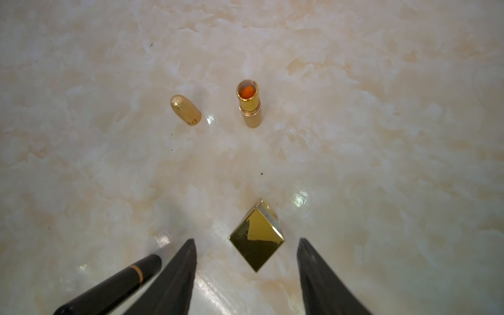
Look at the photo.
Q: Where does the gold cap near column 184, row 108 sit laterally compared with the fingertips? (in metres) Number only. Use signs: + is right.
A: -0.058
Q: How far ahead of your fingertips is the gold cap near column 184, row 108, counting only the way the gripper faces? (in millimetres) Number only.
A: 99
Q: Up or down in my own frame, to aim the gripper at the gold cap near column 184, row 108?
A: up
